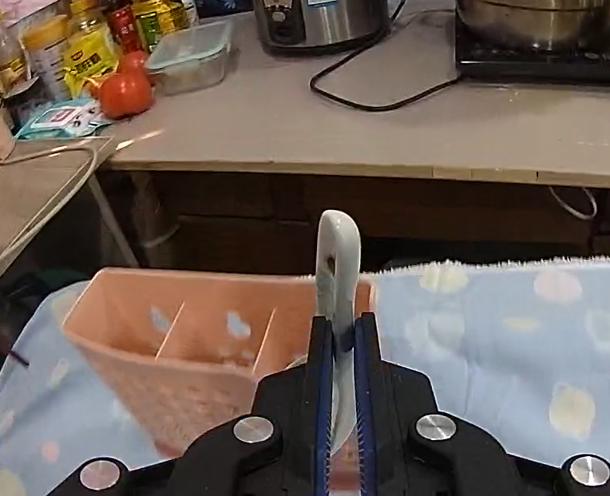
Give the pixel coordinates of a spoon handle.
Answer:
(338,264)

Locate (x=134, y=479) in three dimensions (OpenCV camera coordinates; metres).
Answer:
(-0.026, 0.035, 0.066)

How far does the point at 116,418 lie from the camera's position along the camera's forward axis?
0.386 metres

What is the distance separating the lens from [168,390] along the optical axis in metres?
0.265

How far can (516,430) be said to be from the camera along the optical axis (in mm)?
299

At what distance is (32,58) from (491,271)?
87.3 centimetres

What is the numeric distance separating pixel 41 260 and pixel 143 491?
2.521 ft

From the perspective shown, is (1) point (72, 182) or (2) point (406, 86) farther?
(2) point (406, 86)

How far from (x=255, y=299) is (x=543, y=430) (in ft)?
0.694

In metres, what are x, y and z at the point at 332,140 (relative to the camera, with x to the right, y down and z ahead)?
(0.033, -0.131, 0.591)

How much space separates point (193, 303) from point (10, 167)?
560 millimetres

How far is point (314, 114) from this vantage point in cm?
65.1

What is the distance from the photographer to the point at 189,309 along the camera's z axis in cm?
30.9

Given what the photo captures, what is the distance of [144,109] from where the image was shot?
2.517 ft

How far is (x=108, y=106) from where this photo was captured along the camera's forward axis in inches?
29.44

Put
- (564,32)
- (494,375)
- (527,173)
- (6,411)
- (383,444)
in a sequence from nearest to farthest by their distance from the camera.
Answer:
(383,444), (494,375), (6,411), (527,173), (564,32)

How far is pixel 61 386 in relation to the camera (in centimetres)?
41.0

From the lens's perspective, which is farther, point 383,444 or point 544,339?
point 544,339
